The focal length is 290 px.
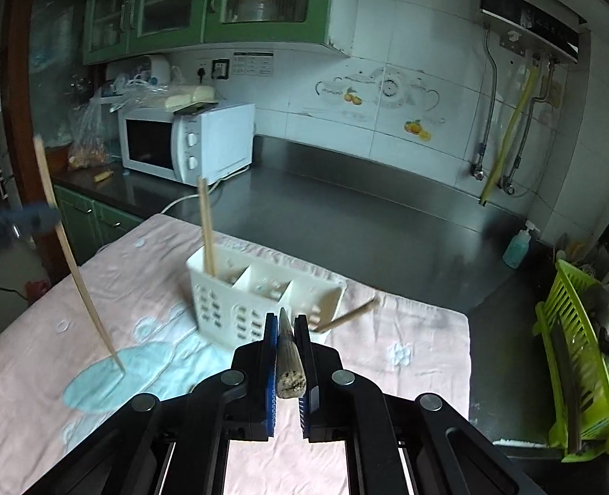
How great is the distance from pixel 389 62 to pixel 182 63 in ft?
2.855

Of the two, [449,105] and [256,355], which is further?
[449,105]

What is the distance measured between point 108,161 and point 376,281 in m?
1.174

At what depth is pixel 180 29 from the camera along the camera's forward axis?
626 mm

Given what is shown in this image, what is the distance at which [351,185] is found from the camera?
1.047 m

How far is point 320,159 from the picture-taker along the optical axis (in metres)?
1.042

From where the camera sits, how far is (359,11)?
713 millimetres

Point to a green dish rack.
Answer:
(585, 353)

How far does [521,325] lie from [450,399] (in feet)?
1.207

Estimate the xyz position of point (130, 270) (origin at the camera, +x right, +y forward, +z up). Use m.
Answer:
(-0.354, 0.505, -0.047)

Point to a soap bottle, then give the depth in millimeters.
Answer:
(518, 247), 746 millimeters

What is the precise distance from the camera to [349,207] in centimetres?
91.4

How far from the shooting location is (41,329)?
0.334 metres

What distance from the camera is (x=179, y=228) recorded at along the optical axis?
2.135ft

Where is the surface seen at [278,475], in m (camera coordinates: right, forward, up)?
(-0.025, 0.265, -0.275)

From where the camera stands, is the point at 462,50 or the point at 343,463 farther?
the point at 462,50

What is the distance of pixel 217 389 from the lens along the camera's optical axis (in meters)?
0.067

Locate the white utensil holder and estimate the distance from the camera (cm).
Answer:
[255,298], 31.8 cm

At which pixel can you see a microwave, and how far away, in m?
[186, 144], 0.778 m

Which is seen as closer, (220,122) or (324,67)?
(220,122)

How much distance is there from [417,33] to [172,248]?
0.985 metres
